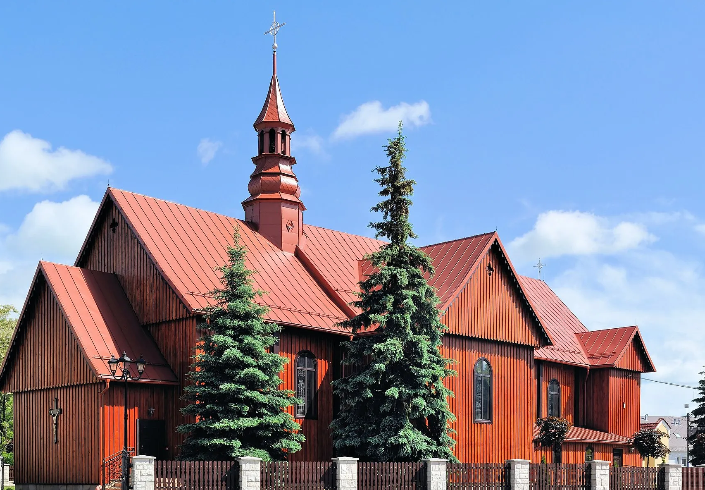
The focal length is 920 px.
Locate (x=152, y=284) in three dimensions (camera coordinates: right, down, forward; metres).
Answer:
(-6.69, 1.33, 30.68)

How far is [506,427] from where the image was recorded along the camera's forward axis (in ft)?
113

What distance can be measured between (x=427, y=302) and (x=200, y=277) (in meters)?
7.64

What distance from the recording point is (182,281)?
29.8m

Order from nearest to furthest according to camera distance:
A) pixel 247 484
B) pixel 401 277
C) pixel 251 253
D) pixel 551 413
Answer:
pixel 247 484 < pixel 401 277 < pixel 251 253 < pixel 551 413

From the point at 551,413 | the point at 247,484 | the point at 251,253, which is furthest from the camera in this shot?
the point at 551,413

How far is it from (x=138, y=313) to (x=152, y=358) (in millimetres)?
2291

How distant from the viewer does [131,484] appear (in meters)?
22.6

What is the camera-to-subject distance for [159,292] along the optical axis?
30.3 m

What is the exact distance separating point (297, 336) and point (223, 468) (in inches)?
322

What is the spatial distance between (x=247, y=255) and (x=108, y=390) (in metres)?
7.70

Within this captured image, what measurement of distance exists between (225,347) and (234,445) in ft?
9.17

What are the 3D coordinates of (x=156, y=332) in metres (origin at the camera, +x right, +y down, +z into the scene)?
(-6.57, 2.92, 30.62)

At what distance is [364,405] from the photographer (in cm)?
2889

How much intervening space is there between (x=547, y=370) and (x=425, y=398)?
16.1 metres

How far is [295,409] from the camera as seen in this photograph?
30.9 metres

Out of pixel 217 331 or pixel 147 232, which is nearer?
pixel 217 331

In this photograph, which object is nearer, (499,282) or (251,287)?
(251,287)

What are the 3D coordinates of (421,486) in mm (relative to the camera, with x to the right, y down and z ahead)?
(1992, 6991, 26578)

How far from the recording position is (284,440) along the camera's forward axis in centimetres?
2628

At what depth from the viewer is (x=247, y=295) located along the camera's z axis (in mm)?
26813

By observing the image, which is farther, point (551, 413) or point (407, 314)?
point (551, 413)

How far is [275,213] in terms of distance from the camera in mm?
36040
